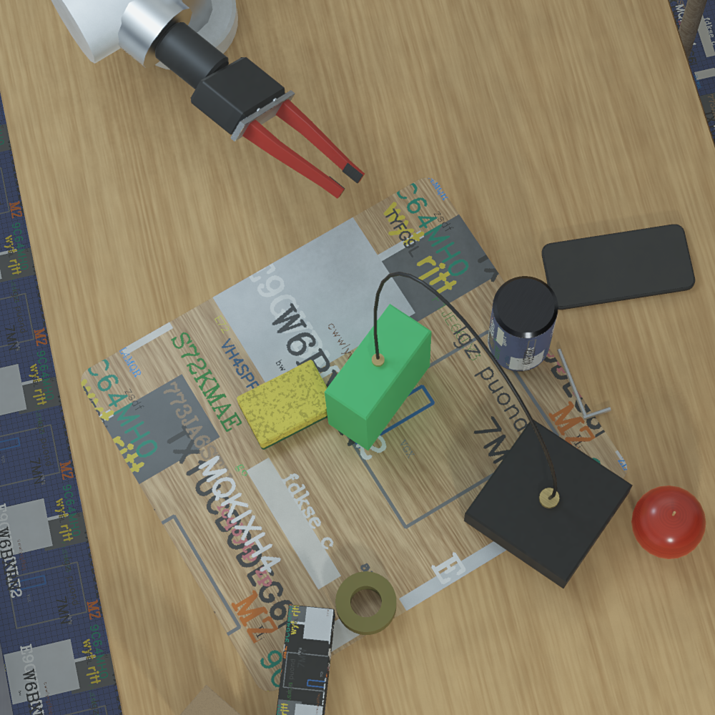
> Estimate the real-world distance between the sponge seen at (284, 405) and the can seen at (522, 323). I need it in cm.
About 27 cm
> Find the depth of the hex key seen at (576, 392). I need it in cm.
About 202 cm
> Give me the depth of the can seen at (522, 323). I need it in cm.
About 192 cm
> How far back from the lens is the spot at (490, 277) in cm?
About 206 cm
